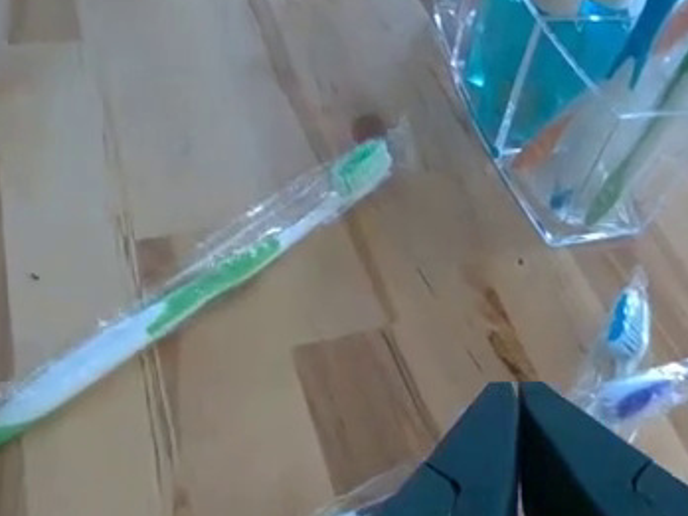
**Question:** Depth estimate for the spot at pixel (52, 208), please.
a: 0.976 metres b: 0.512 metres c: 1.861 metres d: 0.268 metres
**Answer:** d

**Question:** Which one is closer to the lens, the spot at pixel (530, 113) or the spot at pixel (208, 481), in this image?
a: the spot at pixel (530, 113) b: the spot at pixel (208, 481)
**Answer:** b

**Question:** Which is farther away in this picture, the spot at pixel (394, 358) or the spot at pixel (412, 149)?
a: the spot at pixel (394, 358) b: the spot at pixel (412, 149)
**Answer:** b

**Question:** Please report the distance between the lens and the spot at pixel (252, 382).
a: 0.228 metres b: 0.122 metres
**Answer:** a

**Question:** Estimate the distance between the camera and the spot at pixel (248, 36).
a: 0.178 metres b: 0.655 metres c: 0.093 metres d: 0.342 metres
**Answer:** d

**Question:** Say how far the spot at pixel (52, 208) is from the spot at pixel (248, 36).
a: 0.082 metres b: 0.218 metres c: 0.134 metres
**Answer:** c

**Question:** Compute the norm of the vector from the spot at pixel (208, 481) to the spot at pixel (530, 113).
a: 0.200 metres b: 1.847 metres c: 0.881 metres d: 0.420 metres
**Answer:** a

